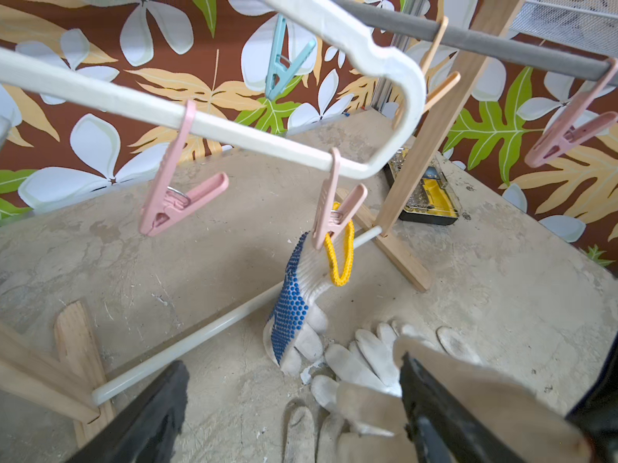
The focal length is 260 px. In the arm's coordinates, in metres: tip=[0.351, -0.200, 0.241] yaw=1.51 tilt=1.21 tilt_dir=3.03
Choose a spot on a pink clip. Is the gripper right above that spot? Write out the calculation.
Pink clip: at (169, 205)
Spot straight below the gripper: (265, 440)
Offset right in the image ≈ -0.071 m
Offset up in the image ≈ 0.081 m
Image right, in the arm's axes = (cos(yaw), sin(yaw)) = (cos(1.51), sin(1.51)) = (0.061, 0.998)
Image up, in the arm's axes = (-sin(yaw), cos(yaw)) = (-0.998, 0.061)
Move = offset right × image right + offset up × image up = -0.071 × (0.061, 0.998) + 0.081 × (-0.998, 0.061) = (-0.085, -0.066) m
Goal = tip + move = (0.351, -0.200) + (-0.085, -0.066) = (0.266, -0.266) m
Length of the move = √((-0.085)² + (-0.066)²) = 0.108 m
Lined up (within 0.02 m)? 0.108 ≥ 0.02, so no
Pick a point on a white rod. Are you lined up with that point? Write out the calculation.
White rod: at (182, 346)
Spot straight below the gripper: (265, 440)
Offset right in the image ≈ -0.098 m
Offset up in the image ≈ 0.073 m
Image right, in the arm's axes = (cos(yaw), sin(yaw)) = (cos(1.51), sin(1.51)) = (0.061, 0.998)
Image up, in the arm's axes = (-sin(yaw), cos(yaw)) = (-0.998, 0.061)
Move = offset right × image right + offset up × image up = -0.098 × (0.061, 0.998) + 0.073 × (-0.998, 0.061) = (-0.079, -0.093) m
Goal = tip + move = (0.351, -0.200) + (-0.079, -0.093) = (0.272, -0.293) m
Length of the move = √((-0.079)² + (-0.093)²) = 0.122 m
Lined up (within 0.02 m)? 0.122 ≥ 0.02, so no
